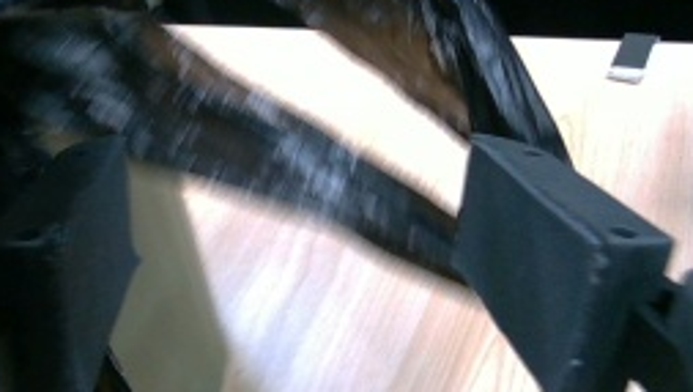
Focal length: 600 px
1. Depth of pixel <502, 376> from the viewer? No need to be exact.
From the viewpoint of this photo, pixel <502, 376> is 29 centimetres away.
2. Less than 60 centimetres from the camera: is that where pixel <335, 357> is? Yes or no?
yes
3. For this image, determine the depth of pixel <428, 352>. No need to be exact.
Pixel <428, 352> is at a depth of 30 centimetres.
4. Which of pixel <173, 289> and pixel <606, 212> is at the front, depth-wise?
Measured from the camera, the closer of pixel <173, 289> and pixel <606, 212> is pixel <606, 212>.
